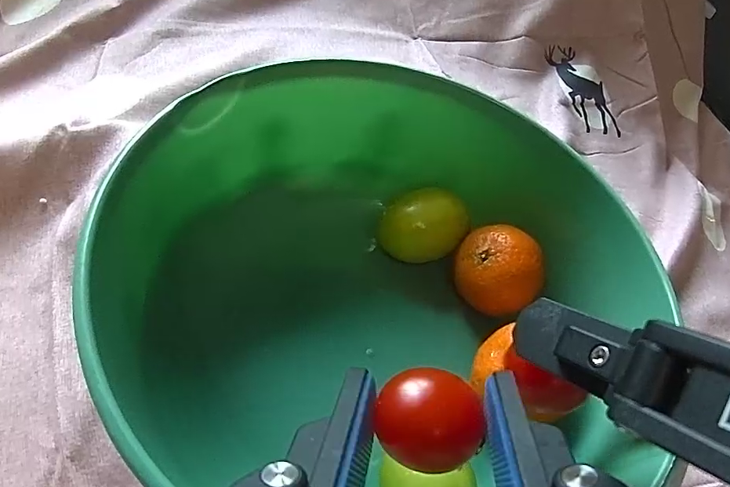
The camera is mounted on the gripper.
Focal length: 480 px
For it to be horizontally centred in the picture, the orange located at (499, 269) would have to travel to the left.
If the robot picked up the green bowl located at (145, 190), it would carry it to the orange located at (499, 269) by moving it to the right in the frame.
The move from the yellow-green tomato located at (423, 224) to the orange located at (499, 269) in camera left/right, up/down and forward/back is 3.3 cm right, 2.0 cm down and 0.8 cm back.
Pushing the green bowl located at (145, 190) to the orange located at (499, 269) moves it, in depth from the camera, farther
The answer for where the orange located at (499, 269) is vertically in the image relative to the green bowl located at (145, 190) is down.
